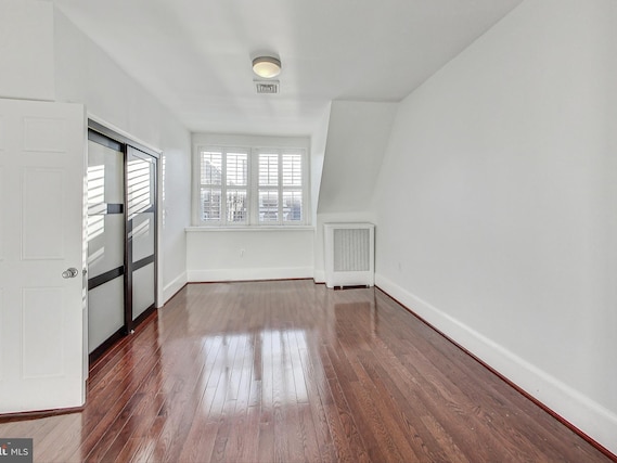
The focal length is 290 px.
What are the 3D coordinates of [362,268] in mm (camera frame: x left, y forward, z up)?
(-864, 4641, -586)

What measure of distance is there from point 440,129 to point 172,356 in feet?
10.5

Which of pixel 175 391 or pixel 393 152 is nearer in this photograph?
pixel 175 391

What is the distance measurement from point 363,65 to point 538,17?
4.15 ft

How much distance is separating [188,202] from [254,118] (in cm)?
180

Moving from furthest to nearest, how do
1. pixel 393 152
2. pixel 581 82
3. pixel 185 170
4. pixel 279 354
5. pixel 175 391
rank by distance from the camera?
pixel 185 170 → pixel 393 152 → pixel 279 354 → pixel 175 391 → pixel 581 82

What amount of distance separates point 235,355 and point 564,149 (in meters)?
2.69

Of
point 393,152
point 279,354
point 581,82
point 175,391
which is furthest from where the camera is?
point 393,152

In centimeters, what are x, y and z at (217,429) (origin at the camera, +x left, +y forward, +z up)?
(51, 160, -110)

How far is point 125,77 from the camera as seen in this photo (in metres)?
2.69

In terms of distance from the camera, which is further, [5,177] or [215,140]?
[215,140]

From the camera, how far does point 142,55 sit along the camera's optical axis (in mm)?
2430

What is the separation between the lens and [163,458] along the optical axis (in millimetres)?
1414

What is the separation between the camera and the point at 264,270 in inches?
199

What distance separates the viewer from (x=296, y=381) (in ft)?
6.81

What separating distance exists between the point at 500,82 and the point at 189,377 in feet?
10.2

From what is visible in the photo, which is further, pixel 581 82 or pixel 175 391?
pixel 175 391

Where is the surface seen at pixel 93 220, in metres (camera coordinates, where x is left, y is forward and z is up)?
(1.72, 2.30, 0.09)

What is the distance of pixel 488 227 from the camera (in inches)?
88.9

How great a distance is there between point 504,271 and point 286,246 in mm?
3476

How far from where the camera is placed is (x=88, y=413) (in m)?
1.73

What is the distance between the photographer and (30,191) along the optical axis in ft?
5.62

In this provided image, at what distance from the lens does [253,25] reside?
6.75ft
